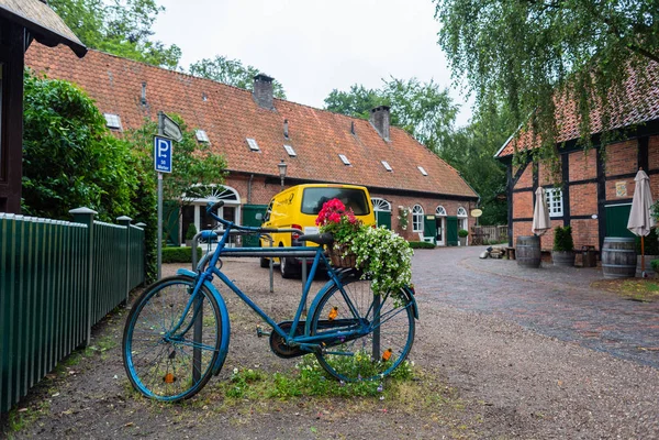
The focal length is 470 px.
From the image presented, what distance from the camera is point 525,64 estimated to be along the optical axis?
34.0ft

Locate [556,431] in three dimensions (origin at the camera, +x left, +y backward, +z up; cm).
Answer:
(-135, -279, -125)

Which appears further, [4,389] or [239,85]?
[239,85]

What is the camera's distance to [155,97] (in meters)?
19.6

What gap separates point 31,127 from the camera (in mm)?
5574

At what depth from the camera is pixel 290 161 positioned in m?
21.9

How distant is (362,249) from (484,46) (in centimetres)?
903

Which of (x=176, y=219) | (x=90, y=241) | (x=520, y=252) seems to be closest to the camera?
(x=90, y=241)

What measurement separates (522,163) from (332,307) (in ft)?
35.0

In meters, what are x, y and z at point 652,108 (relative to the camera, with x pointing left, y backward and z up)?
(-8.85, -12.85, 3.05)

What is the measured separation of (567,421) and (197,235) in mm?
2693

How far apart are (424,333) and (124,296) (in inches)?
156

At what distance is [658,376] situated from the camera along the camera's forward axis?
12.6 ft

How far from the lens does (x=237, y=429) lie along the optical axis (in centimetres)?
268

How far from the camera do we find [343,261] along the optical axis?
11.2 feet

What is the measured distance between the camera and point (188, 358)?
3.27 m

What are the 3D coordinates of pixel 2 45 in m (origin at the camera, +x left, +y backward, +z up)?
(3.33, -4.79, 1.78)

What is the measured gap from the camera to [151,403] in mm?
3023

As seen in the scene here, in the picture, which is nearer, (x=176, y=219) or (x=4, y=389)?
(x=4, y=389)

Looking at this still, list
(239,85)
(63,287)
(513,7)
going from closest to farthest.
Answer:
1. (63,287)
2. (513,7)
3. (239,85)

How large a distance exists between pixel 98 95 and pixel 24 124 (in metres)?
13.9

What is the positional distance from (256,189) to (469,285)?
1237 cm

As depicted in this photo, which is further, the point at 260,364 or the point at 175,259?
the point at 175,259
